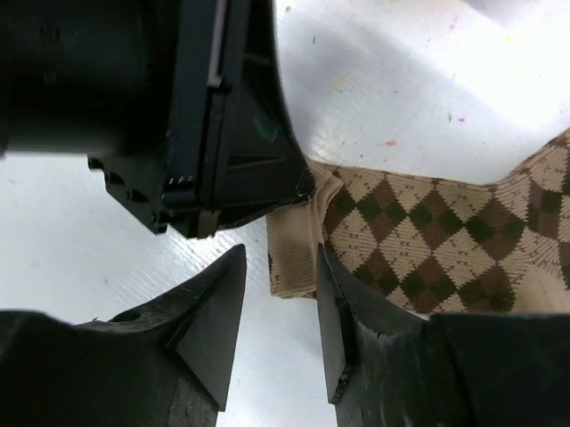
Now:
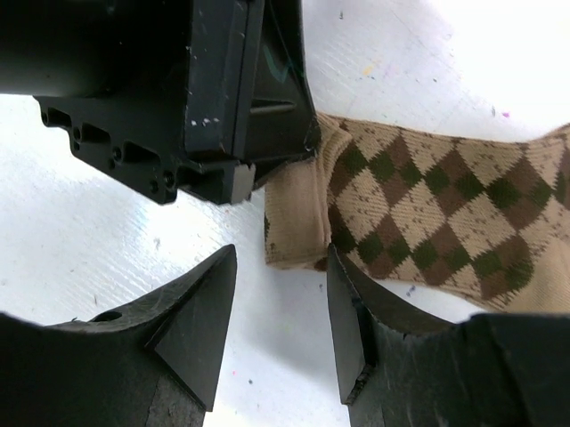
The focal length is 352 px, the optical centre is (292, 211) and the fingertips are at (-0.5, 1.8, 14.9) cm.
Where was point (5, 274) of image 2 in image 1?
[38, 259]
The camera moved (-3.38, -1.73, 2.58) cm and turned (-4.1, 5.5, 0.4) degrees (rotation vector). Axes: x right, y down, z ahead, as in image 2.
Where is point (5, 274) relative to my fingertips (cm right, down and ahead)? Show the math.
In image 1: (38, 259)
Lens distortion: small
Corrected for the turn = (38, 259) rotated by (4.1, -5.5, -0.4) degrees = (-15, 238)
Parallax in y = 238 - 274 = -36 px
Pixels from centre = 238 - 211 = 27 px
Depth = (focal length * move down - pixels from centre * move ahead) / parallax = (352 * (-1.73) - 27 * 2.58) / (-36) = (-608.96 - 69.66) / (-36) = -678.62 / (-36) = 18.9 cm
Right of the camera: about -15.6 cm
Down from the camera: about 3.4 cm
Offset = (right, down, depth) - fingertips = (-15.6, 3.4, 18.9) - (-0.5, 1.8, 14.9) = (-15.1, 1.6, 4.0) cm
Between the fingers? no
